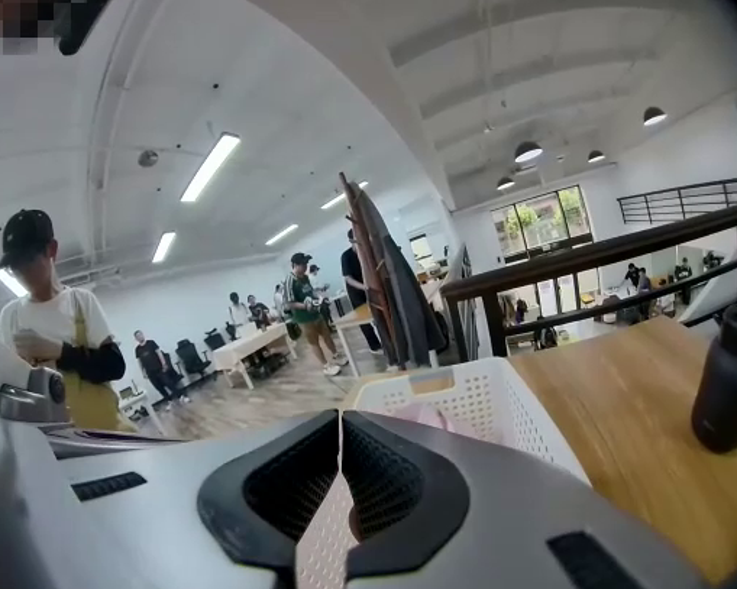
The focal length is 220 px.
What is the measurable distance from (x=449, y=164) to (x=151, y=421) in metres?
8.637

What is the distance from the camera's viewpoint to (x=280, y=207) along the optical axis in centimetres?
530.9

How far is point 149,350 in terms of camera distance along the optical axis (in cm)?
288.1

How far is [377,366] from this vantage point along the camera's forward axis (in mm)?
2637

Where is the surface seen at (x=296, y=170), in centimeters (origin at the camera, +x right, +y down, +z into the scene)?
(-137.8, -249.9, 384.9)

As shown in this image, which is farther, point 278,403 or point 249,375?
point 249,375

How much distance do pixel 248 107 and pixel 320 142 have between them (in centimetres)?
155.4

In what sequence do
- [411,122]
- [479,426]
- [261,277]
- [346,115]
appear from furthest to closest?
[261,277] > [346,115] > [411,122] > [479,426]

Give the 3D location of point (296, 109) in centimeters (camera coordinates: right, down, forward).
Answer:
(-90.3, -254.8, 235.7)

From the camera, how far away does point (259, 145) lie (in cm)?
273.2

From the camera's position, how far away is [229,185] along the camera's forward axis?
3310 millimetres

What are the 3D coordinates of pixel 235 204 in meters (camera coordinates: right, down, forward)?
(-2.827, -1.991, 4.004)

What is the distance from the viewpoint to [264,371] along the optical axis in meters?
3.253

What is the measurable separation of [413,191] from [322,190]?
2.276 meters

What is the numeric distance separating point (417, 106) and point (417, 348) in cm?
392.7

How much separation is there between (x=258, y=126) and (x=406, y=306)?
10.345 ft

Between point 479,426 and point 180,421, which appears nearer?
point 479,426

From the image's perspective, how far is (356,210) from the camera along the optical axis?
1147 mm

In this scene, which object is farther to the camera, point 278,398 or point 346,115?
point 346,115

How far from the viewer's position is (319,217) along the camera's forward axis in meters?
5.535

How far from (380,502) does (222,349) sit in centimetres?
376.5

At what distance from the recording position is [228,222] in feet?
14.593

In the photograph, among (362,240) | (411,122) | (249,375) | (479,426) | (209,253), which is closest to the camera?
(479,426)
